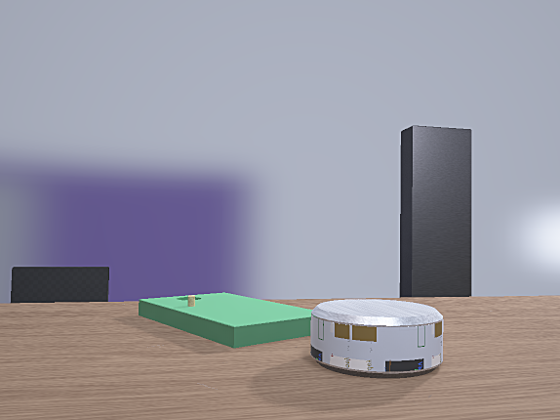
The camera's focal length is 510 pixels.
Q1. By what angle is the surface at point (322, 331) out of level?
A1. 90°

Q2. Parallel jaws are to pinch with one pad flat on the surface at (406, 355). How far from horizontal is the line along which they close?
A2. 0°

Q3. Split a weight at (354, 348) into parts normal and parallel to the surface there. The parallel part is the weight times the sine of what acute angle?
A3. 90°

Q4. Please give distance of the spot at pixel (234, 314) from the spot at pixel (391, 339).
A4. 16.4 centimeters

